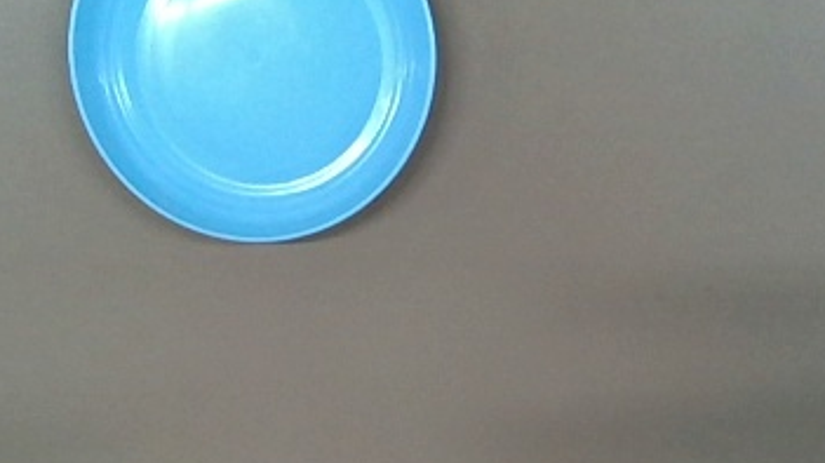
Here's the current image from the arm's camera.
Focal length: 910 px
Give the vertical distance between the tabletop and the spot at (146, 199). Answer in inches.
0.8
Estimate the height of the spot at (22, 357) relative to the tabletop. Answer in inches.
0.0
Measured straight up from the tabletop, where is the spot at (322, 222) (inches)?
0.8
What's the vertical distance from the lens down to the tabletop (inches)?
20.9
